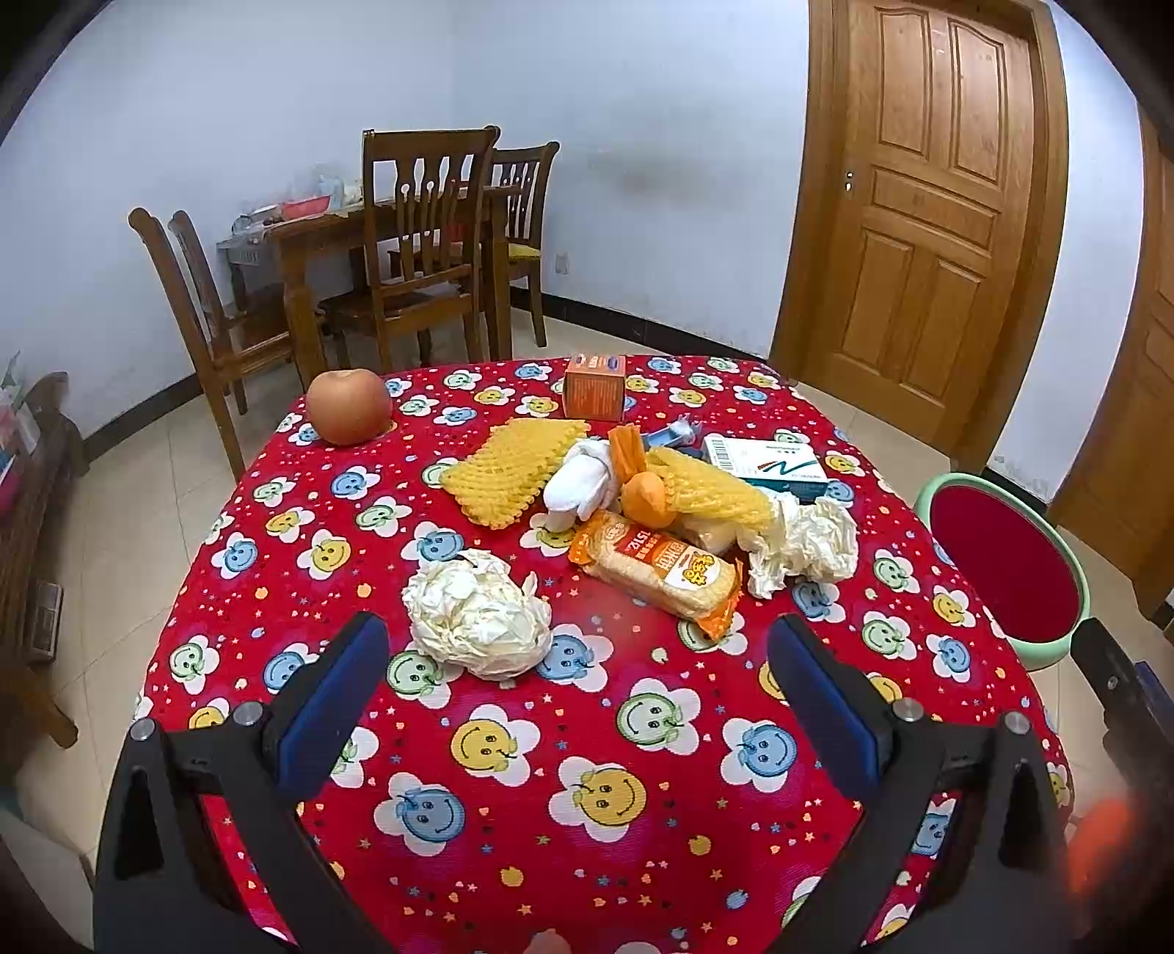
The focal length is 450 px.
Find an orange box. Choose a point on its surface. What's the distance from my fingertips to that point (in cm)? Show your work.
Where the fingertips would meet: pixel (581, 603), depth ~ 13.1 cm
Orange box: pixel (593, 389), depth ~ 36.2 cm
Ahead = object depth - fingertip depth = 36.2 - 13.1 = 23.1 cm
Right of the fingertips ~ 0.9 cm
Down from the fingertips ~ -11.3 cm
Total distance = sqrt(ahead**2 + right**2 + down**2) = sqrt(23.1**2 + 0.9**2 + (-11.3)**2) = 25.7 cm
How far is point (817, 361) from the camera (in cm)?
168.8
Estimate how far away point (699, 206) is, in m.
1.496
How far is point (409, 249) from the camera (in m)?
1.015
